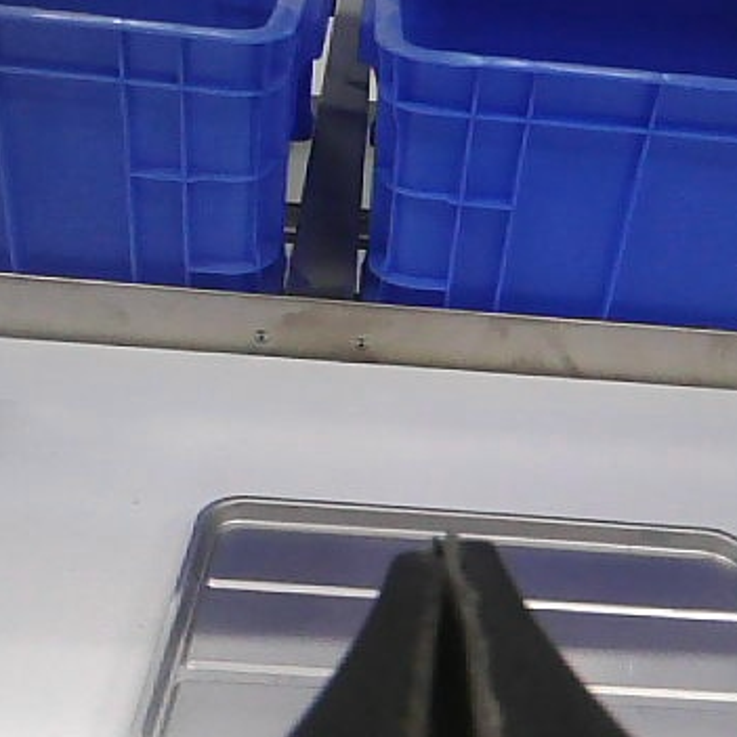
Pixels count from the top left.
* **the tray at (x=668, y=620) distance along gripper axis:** 25 cm
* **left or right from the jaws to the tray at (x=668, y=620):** right
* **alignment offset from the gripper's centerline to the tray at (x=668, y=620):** 9 cm right; 18 cm down
